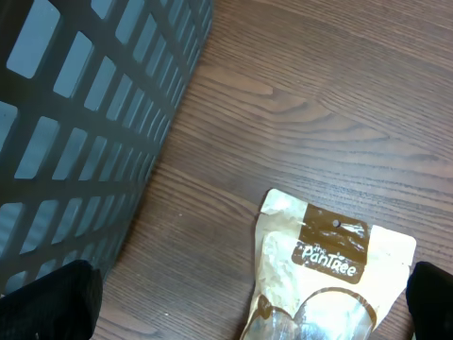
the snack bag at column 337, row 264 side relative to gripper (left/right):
Right
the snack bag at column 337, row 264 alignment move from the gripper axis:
92 mm to the right, 142 mm down
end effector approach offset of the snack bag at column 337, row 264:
158 mm
